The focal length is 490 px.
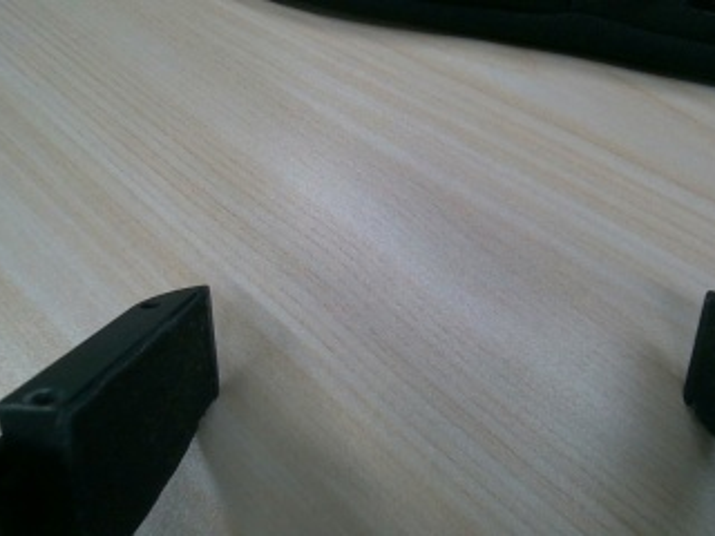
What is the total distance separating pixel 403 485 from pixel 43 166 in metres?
0.12

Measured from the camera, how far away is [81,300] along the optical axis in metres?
0.11

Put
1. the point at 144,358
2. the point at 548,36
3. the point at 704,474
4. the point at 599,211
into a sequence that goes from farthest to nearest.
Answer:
the point at 548,36 > the point at 599,211 > the point at 704,474 > the point at 144,358

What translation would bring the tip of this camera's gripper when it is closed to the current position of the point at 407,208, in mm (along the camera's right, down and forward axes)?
(-7, -21, 7)

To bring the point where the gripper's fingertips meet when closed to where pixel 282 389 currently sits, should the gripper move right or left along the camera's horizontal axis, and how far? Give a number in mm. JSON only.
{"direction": "left", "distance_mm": 34}

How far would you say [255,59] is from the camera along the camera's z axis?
0.477 feet

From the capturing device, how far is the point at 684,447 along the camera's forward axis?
8.8cm

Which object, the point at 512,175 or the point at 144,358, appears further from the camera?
the point at 512,175

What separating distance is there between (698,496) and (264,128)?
128 mm

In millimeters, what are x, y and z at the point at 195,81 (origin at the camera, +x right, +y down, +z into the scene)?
(-46, -53, 143)

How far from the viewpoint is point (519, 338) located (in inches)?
3.98

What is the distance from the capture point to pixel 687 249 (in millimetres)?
107

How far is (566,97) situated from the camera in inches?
5.13

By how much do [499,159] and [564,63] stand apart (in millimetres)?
42

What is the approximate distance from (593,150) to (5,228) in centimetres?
14.8

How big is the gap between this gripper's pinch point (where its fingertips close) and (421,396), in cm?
2.5

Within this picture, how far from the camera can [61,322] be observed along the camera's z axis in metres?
0.11

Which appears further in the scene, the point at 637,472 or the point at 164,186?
the point at 164,186

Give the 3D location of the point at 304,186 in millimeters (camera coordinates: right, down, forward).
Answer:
(-13, -20, 123)

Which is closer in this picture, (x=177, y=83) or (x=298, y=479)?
(x=298, y=479)

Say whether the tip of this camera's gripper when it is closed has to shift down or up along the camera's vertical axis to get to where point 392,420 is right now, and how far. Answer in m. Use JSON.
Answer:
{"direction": "down", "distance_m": 0.024}

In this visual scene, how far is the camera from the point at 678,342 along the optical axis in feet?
0.32

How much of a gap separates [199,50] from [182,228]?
0.06m

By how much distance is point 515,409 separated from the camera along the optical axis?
0.10 metres

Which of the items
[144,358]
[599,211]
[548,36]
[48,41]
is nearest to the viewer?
[144,358]

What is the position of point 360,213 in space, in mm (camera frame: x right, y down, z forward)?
(1, -13, 118)
